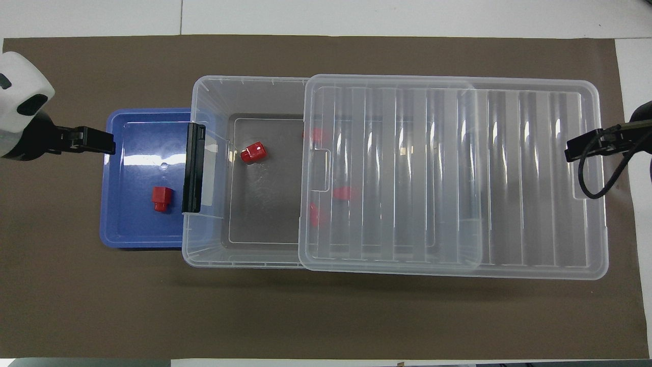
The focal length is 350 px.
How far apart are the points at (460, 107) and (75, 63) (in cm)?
94.2
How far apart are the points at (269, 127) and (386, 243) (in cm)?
41.9
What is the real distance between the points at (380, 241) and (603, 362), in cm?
63.7
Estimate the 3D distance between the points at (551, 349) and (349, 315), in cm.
47.6
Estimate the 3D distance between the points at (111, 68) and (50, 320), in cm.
62.7
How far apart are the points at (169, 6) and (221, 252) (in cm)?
65.0
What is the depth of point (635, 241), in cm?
84.2
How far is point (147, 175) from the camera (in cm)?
85.0
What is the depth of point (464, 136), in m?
0.697
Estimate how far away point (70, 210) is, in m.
0.850
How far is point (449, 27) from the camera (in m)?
0.905
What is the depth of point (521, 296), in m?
0.824
